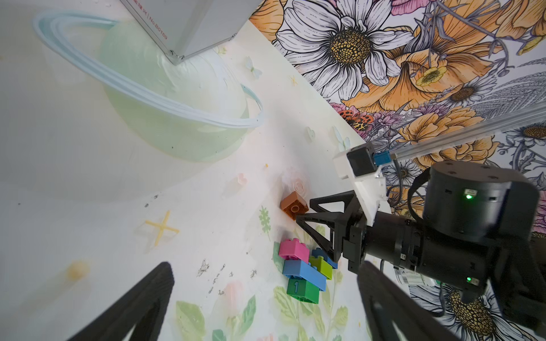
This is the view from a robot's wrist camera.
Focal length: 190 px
**Sideways adjustment for the small pink plastic brick at pixel (293, 250) in millimetres? Reply in plain English.**
For the fingers to line up with the small pink plastic brick at pixel (293, 250), the hand should shift 37 millimeters to the right.

**Say whether the arm needs to shift left or right to align with the small orange brick at pixel (293, 204). Reply in plain English.**
The small orange brick at pixel (293, 204) is positioned to the gripper's right.

